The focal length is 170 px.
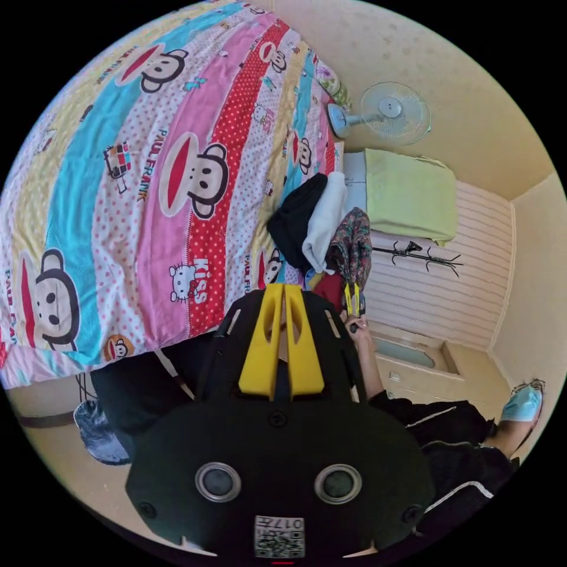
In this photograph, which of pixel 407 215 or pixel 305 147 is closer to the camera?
pixel 305 147

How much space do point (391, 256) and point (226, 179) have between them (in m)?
1.77

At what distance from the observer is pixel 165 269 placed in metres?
0.27

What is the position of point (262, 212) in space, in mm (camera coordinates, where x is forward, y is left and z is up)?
(445, 65, 217)

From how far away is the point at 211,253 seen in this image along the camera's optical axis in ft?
1.12

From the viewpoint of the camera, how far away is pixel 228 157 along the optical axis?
302mm

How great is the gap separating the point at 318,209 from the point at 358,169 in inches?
58.54

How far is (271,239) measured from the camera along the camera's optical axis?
50.2cm

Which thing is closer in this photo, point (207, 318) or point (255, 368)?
point (255, 368)

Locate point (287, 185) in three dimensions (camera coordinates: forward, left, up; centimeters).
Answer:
(49.7, -0.7, 34.6)

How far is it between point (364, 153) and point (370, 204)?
571 mm

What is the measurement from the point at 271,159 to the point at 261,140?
6.5 cm

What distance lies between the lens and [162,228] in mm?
248

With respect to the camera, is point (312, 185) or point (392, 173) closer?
point (312, 185)

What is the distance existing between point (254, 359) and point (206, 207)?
0.35 meters

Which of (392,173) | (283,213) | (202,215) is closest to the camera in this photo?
(202,215)

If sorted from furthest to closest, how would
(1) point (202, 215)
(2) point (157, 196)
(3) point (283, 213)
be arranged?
1. (3) point (283, 213)
2. (1) point (202, 215)
3. (2) point (157, 196)

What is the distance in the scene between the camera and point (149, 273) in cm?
24.2

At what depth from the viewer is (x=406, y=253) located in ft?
4.66

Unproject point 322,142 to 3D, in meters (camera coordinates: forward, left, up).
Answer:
(0.595, -0.175, 0.696)

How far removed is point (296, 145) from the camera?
471 millimetres

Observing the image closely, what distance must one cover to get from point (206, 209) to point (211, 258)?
0.359ft

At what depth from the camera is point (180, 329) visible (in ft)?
0.98
